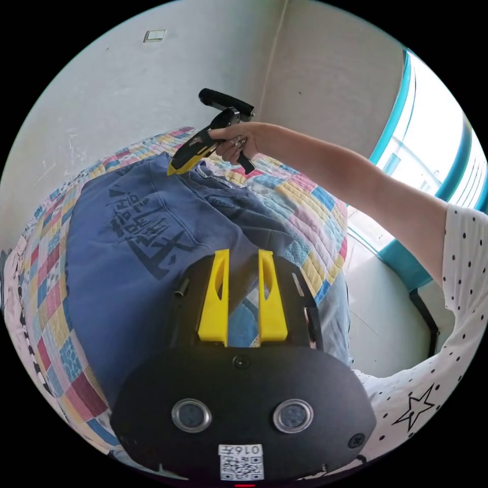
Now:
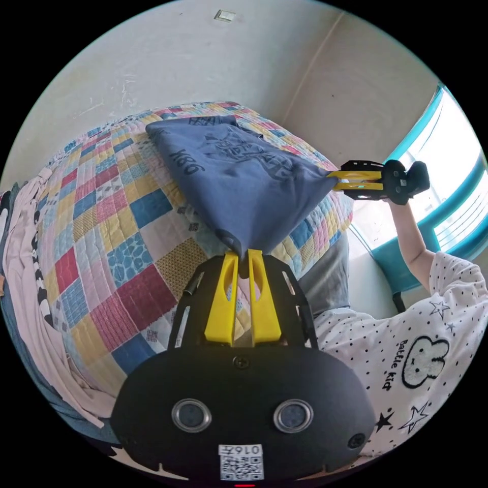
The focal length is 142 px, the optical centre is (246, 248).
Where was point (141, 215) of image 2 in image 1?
[69, 317]
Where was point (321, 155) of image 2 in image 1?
[290, 168]
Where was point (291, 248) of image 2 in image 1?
hidden
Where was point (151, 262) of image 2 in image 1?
[82, 368]
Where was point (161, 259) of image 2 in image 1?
[87, 368]
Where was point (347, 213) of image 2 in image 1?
[338, 246]
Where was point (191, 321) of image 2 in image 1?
on the gripper
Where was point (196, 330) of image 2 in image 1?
on the gripper
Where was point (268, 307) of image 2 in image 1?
moved
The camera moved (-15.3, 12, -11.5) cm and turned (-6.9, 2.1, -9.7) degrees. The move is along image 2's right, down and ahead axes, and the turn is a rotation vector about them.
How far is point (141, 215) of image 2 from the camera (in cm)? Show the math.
Match in image 1: (69, 317)
Lens distortion: too large to triangulate
Depth by eye ≈ 22.2 cm
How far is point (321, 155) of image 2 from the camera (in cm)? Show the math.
Match in image 1: (290, 168)
Lens distortion: too large to triangulate
Depth by eye ≈ 52.4 cm
